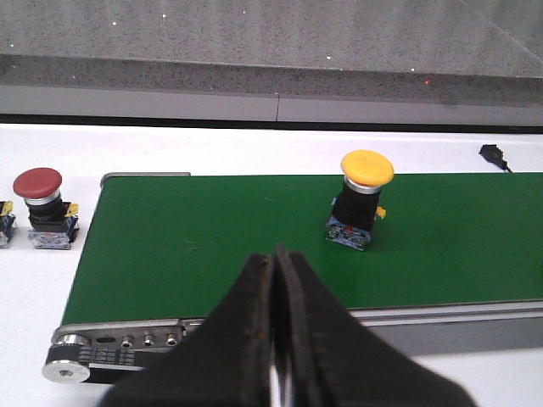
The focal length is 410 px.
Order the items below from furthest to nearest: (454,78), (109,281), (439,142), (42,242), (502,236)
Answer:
(439,142)
(454,78)
(42,242)
(502,236)
(109,281)

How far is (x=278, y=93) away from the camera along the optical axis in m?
0.55

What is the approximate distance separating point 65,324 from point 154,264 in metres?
0.07

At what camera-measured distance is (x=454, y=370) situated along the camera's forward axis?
336 mm

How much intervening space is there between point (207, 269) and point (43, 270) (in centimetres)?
17.8

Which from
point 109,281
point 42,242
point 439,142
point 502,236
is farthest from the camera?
point 439,142

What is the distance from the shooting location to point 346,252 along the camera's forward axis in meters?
0.34

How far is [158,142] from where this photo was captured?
548mm

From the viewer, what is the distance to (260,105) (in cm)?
57.2

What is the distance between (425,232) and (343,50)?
31.7 centimetres

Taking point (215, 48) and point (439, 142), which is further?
point (439, 142)

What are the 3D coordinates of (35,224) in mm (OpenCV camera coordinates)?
(-216, 36, 382)

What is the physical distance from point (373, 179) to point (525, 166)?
1.247ft

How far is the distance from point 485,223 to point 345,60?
0.28 metres

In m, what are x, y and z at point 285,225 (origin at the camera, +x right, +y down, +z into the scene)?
(0.011, 0.035, 0.354)

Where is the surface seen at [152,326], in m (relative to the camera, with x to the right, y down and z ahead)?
(-0.078, 0.092, 0.274)

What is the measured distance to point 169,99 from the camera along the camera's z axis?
0.56 m

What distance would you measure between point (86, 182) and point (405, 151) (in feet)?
1.34

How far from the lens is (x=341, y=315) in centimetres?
8.1

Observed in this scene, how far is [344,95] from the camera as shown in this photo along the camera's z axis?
1.825 ft

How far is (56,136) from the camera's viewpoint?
541 mm
